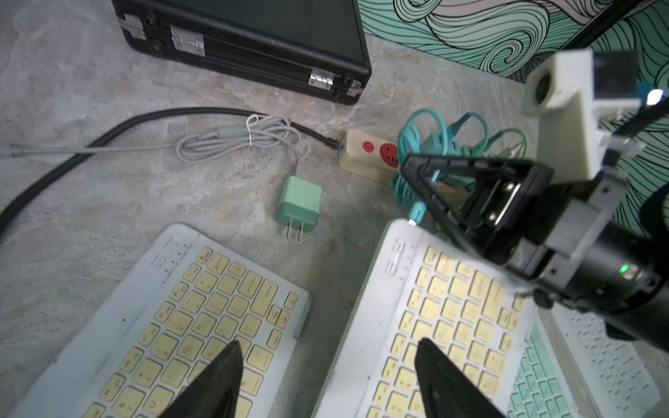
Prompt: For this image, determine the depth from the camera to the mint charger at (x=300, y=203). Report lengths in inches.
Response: 9.5 in.

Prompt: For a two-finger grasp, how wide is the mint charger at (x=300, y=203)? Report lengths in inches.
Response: 1.7 in.

